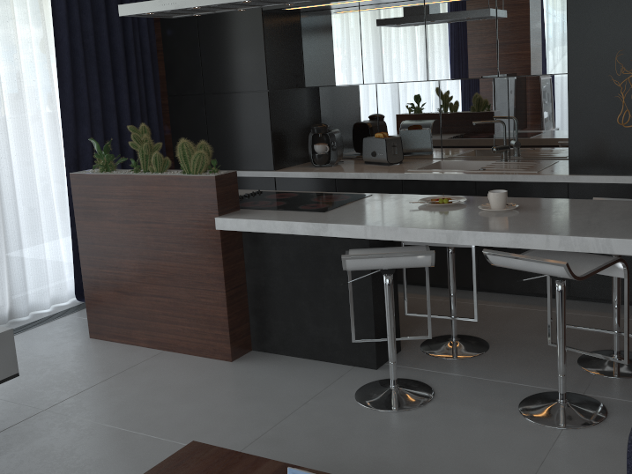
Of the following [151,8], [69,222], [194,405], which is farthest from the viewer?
[69,222]

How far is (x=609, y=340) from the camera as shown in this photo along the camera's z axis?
3938 millimetres

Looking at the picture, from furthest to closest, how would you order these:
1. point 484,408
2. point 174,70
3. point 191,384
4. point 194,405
point 174,70, point 191,384, point 194,405, point 484,408

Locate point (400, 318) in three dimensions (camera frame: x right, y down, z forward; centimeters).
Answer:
(49, 47, 451)

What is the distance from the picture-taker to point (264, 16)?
5296 millimetres

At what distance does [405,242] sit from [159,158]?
1.35m

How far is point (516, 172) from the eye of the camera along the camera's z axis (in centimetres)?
465

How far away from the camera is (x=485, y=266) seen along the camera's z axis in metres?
4.81

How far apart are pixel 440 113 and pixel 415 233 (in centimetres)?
239

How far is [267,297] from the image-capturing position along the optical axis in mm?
4040

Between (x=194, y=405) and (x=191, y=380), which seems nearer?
(x=194, y=405)

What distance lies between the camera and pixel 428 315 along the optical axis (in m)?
3.59

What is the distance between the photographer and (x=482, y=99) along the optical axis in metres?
5.28

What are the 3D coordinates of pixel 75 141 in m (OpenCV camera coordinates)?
(-1.60, -0.64, 5.21)

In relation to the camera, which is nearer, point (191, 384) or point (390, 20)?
point (191, 384)

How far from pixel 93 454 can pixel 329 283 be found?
132 centimetres

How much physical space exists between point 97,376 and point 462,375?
1.81 m

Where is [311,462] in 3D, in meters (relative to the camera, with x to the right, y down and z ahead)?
(-0.02, 0.84, 2.96)

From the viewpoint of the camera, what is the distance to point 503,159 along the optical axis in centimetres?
513

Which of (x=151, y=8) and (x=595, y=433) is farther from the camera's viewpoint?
(x=151, y=8)

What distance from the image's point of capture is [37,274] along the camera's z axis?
16.8 ft

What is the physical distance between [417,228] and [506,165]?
1.91 m

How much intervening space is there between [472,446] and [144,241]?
6.79 feet
